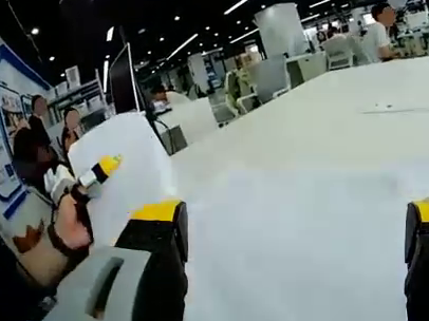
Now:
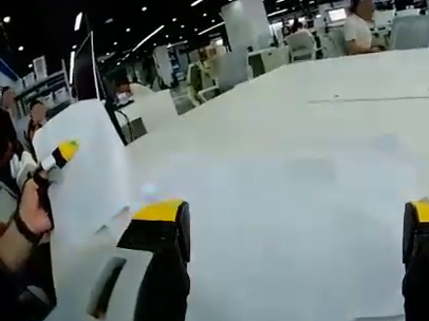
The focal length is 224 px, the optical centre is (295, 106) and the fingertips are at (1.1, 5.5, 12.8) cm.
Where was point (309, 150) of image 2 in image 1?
[363, 167]
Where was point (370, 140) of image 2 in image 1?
[422, 155]
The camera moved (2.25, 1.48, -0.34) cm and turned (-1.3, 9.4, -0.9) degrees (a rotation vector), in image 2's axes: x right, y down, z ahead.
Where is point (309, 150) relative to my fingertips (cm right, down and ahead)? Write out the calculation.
Same point in image 1: (363, 167)
Lens distortion: too large to triangulate
Depth ≈ 29.3 cm
Right of the camera ≈ 1.7 cm
Down from the camera ≈ 5.9 cm
Offset = (right, down, depth) − fingertips = (1.7, 5.9, 29.3) − (1.1, 5.5, 12.8) = (0.6, 0.4, 16.5) cm
Would closing now pinch that exact spot? no
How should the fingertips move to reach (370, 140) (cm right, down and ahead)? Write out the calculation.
Same point in image 1: (422, 155)
Lens distortion: too large to triangulate
Depth ≈ 27.6 cm
Right of the camera ≈ 9.6 cm
Down from the camera ≈ 4.5 cm
Offset = (right, down, depth) − fingertips = (9.6, 4.5, 27.6) − (1.1, 5.5, 12.8) = (8.5, -1.0, 14.8) cm
Would closing now pinch that exact spot? no
